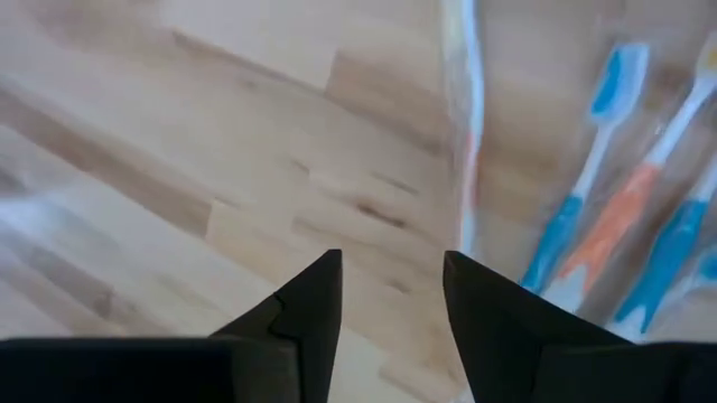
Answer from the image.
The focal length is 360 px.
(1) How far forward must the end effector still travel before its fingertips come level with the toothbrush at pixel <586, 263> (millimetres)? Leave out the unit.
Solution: 51
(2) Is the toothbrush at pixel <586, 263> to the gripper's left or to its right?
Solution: right
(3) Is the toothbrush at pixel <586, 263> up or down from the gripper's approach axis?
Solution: down
